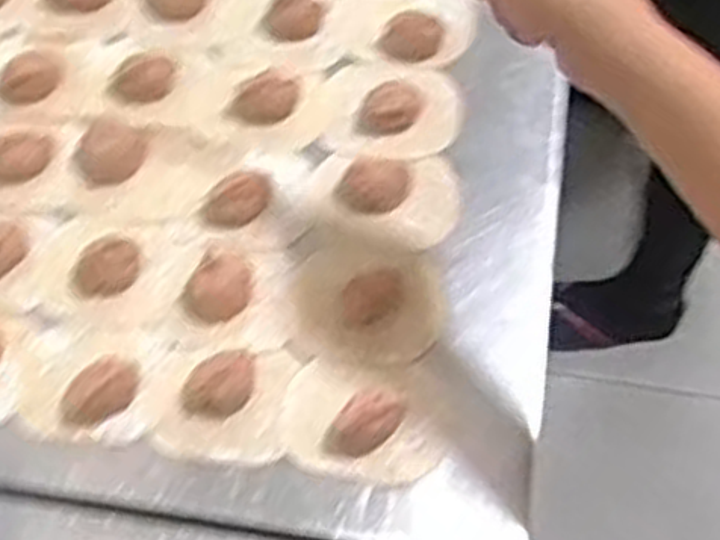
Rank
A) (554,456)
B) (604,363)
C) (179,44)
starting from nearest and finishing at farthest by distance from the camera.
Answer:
1. (179,44)
2. (554,456)
3. (604,363)

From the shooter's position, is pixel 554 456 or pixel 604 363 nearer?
pixel 554 456

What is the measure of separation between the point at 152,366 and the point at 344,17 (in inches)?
11.45

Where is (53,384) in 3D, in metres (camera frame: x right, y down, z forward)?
(-0.172, 0.064, 0.604)

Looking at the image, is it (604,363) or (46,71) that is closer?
(46,71)

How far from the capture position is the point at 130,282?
24.96 inches

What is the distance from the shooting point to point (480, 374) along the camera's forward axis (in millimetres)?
615

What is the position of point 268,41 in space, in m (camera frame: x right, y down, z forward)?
(-0.061, -0.152, 0.734)

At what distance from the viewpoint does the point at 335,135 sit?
700mm

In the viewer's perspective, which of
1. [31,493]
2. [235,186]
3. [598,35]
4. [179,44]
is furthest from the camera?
[179,44]

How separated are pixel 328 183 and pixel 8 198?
0.20 m

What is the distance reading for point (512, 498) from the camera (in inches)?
23.07

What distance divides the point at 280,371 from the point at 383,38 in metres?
0.24

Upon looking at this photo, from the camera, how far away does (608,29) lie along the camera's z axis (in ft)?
1.49

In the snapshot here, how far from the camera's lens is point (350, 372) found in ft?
2.00

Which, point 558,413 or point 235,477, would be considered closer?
point 235,477

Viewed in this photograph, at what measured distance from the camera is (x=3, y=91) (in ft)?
2.29

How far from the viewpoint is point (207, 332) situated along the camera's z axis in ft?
2.05

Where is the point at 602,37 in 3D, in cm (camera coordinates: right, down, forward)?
(9.9, -9.5, 45.7)

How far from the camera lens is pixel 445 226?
0.67 meters

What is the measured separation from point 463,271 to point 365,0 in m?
0.22

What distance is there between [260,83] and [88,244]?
150 mm

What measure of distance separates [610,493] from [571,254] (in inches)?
13.14
